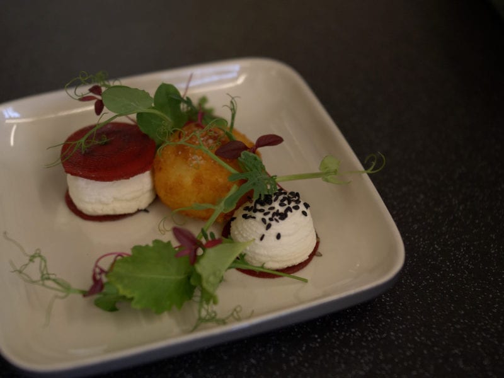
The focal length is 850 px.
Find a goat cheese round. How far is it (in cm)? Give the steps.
Position in the image: (111, 194)
Edges: (70, 196), (155, 193)
Size in the image = √((155 − 70)² + (196 − 193)²) = 85 px
Physical size ≈ 4.1 cm
Distance = focal length × physical size ÷ size in the image = 850 × 4.1 ÷ 85 = 41.0 cm
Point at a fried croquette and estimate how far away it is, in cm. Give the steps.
Position in the image: (194, 171)
Edges: (180, 212), (211, 128)
Size in the image = √((211 − 180)² + (212 − 128)²) = 90 px
Physical size ≈ 4.3 cm
Distance = focal length × physical size ÷ size in the image = 850 × 4.3 ÷ 90 = 40.6 cm
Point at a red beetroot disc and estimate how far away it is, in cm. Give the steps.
Position in the image: (285, 269)
Edges: (223, 237), (305, 266)
Size in the image = √((305 − 223)² + (266 − 237)²) = 87 px
Physical size ≈ 3.9 cm
Distance = focal length × physical size ÷ size in the image = 850 × 3.9 ÷ 87 = 38.1 cm
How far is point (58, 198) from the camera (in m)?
0.423
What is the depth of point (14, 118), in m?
0.448
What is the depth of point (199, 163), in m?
0.404
